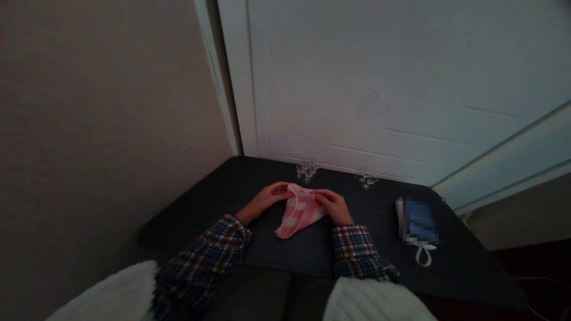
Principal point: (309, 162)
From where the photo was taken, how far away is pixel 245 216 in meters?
0.289

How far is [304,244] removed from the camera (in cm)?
30.4

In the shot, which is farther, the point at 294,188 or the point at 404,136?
the point at 404,136

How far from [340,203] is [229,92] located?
0.468 meters

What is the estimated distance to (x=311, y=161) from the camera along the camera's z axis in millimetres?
507

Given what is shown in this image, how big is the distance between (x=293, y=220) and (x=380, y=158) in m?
0.361

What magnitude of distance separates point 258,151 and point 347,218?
0.412 m

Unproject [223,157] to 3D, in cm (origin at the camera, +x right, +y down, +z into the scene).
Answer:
(-29.4, -2.1, 48.5)

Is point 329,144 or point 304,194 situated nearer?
point 304,194

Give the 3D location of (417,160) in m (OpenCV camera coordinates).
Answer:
(0.349, -0.004, 0.456)

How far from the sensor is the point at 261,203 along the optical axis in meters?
0.311

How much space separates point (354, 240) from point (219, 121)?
0.510 m

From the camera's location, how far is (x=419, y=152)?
0.435 metres

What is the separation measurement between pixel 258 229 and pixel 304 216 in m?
0.111

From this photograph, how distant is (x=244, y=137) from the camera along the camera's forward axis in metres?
0.486

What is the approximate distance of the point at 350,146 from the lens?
1.493ft

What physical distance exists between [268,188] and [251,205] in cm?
5.9

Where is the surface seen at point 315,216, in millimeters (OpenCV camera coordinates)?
(15, 181, 349)

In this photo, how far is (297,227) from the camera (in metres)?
0.309

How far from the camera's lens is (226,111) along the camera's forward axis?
0.407 m
